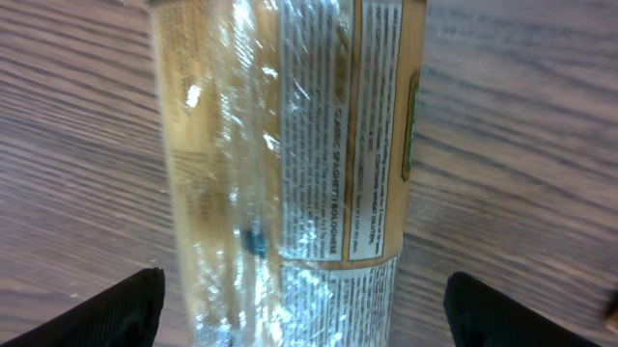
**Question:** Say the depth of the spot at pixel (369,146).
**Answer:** 0.087 m.

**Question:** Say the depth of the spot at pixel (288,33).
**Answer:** 0.078 m.

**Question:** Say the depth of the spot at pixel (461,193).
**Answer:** 0.119 m.

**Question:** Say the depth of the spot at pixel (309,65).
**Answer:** 0.080 m.

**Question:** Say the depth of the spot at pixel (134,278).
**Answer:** 0.084 m.

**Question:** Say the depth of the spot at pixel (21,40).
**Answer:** 0.129 m.

